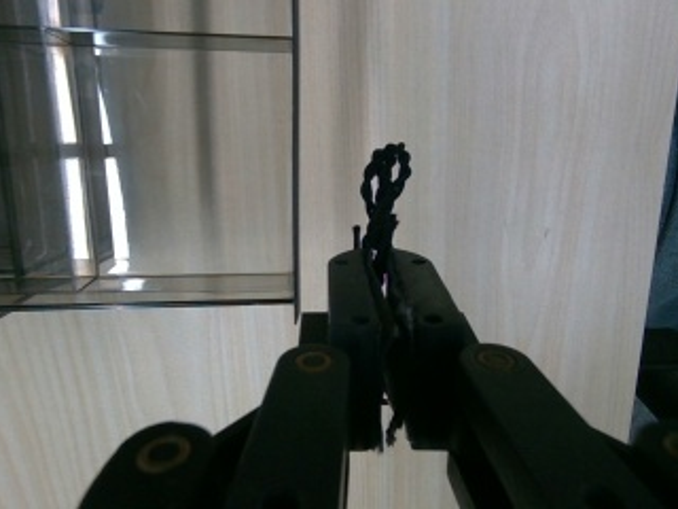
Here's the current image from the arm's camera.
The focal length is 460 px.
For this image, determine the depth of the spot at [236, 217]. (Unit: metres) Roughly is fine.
0.22 m

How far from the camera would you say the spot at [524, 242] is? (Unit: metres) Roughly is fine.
0.23 m

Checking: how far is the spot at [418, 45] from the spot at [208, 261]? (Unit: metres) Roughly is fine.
0.14 m

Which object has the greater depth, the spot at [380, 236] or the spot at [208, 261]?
The spot at [208, 261]

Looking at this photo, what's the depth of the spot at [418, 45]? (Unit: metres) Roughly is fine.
0.21 m

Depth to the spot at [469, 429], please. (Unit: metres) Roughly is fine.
0.07 m

